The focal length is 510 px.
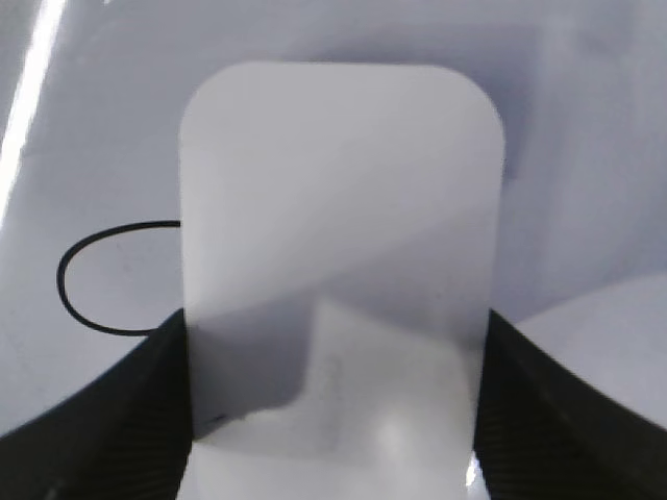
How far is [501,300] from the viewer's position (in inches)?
5.57

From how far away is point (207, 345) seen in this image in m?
0.103

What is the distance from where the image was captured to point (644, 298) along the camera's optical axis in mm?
136

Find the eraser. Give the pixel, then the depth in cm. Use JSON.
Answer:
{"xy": [340, 199], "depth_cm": 9.5}

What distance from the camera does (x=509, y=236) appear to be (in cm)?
13.6

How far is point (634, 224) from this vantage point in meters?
0.131

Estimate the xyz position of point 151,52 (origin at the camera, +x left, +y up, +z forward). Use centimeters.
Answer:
(4.8, 4.6, 13.4)

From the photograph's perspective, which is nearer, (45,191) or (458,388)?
(458,388)

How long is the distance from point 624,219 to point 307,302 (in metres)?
0.086

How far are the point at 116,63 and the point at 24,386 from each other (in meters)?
0.115

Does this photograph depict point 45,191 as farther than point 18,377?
No

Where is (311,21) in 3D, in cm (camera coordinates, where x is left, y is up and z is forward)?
(0.6, 5.2, 12.7)

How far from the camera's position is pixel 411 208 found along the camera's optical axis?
9.5cm

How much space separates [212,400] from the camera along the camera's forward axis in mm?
106

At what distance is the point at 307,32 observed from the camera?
0.418 feet

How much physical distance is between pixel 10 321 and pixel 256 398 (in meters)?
0.107

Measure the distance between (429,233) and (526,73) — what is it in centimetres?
5.4

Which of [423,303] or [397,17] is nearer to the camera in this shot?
[423,303]
